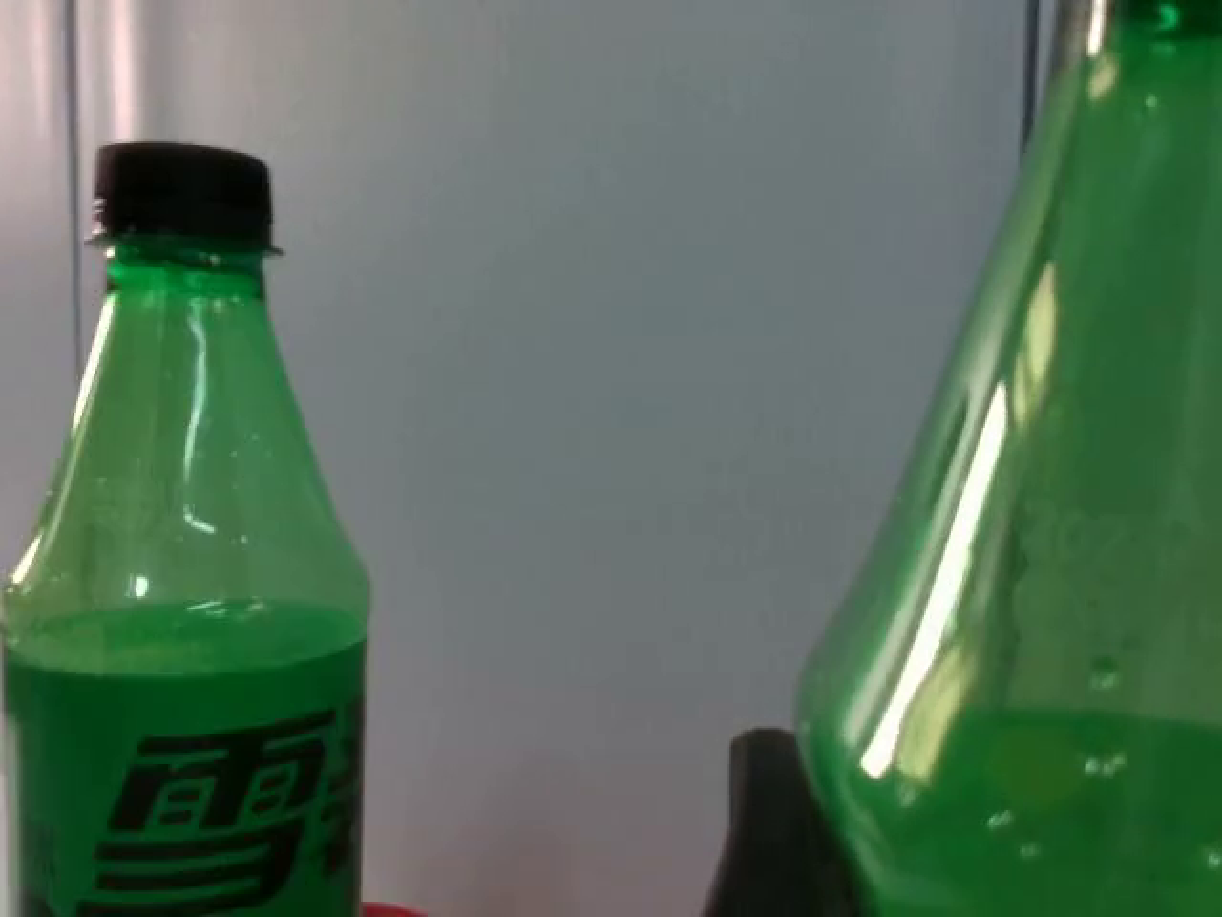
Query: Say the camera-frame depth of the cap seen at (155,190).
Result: About 7.6in.
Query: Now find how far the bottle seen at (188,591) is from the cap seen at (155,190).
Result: About 2.6in.
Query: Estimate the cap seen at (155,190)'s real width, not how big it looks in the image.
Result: About 0.6in.
